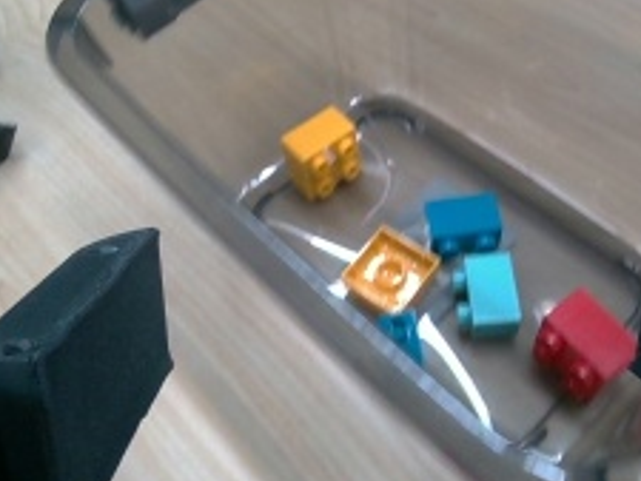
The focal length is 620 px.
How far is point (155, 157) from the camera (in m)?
0.171
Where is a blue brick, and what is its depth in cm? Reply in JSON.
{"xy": [465, 217], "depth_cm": 27.5}
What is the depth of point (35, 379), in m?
0.062
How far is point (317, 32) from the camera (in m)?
0.302
